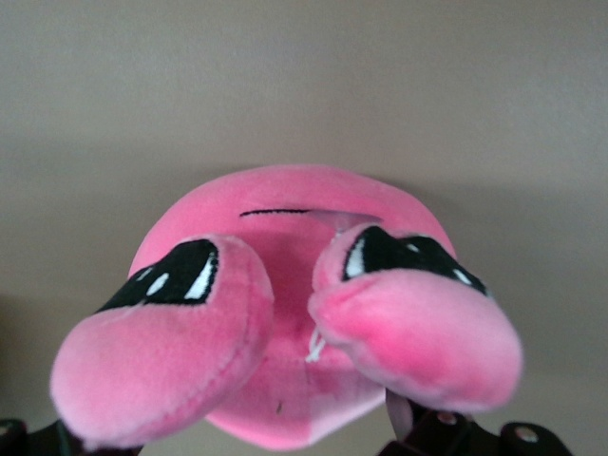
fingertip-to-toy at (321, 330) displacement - Right: 1.6cm, up: 3.0cm, back: 3.5cm
